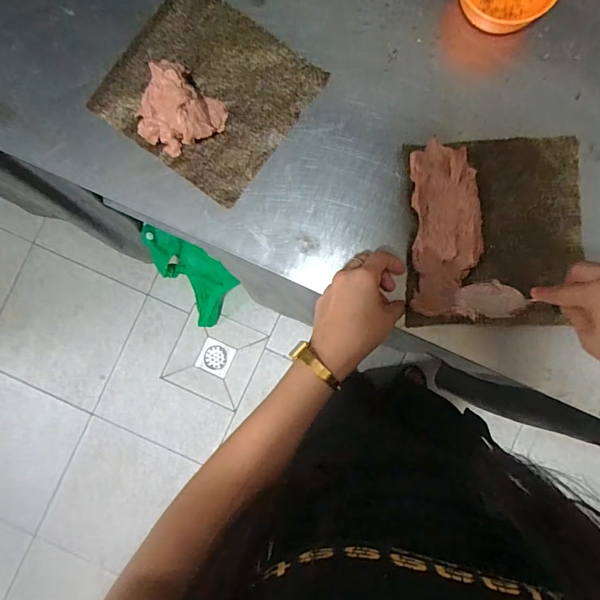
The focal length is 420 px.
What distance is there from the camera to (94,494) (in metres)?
1.299

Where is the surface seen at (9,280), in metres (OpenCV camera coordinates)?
(-0.883, -0.060, 1.349)

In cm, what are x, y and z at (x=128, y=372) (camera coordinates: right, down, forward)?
(-51.9, 22.2, 131.7)

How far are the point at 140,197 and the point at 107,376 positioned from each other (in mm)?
1006

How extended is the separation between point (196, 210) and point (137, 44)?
19.5 cm

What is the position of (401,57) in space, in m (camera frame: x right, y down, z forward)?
(0.113, -0.269, 0.458)

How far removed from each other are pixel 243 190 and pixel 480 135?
26.4cm

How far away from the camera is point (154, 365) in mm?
1314

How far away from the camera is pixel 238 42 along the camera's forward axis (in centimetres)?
46.9

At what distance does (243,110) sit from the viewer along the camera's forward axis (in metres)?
0.465

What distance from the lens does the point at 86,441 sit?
1.311 m

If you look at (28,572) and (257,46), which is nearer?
(257,46)

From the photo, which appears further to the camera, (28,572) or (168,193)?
(28,572)

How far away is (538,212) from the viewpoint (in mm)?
425

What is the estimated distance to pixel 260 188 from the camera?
1.519 ft

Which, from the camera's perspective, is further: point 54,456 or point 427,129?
point 54,456

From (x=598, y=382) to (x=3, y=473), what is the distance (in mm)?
1623

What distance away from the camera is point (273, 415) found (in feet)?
1.113

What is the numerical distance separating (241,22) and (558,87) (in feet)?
1.170

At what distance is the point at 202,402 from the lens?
1283mm

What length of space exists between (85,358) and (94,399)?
4.97 inches
